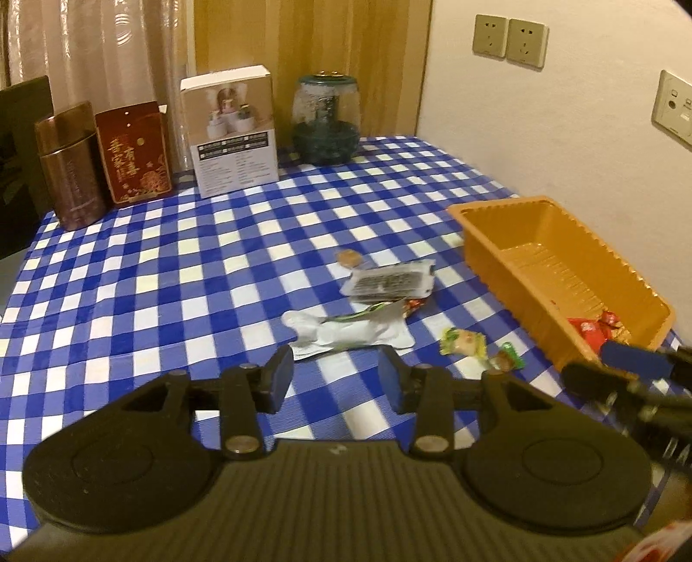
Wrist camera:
Query: Is the orange tray near (488,259) on the right-hand or left-hand side of the small cookie in this picture?
Result: Right
Query: In the photo, does the grey packet near (386,283) lie right or left of the checked cloth near (172,276)?
Result: Right
Query: In camera terms, the target is the white packet near (350,330): what left/right, up/down and forward/back move should the grey packet near (386,283) make to get there? A rough figure will do.
Result: Left by 4 cm; down by 4 cm; back by 3 cm
Query: if the fingers only open to 9 cm, is the grey packet near (386,283) too wide for them?
Result: No
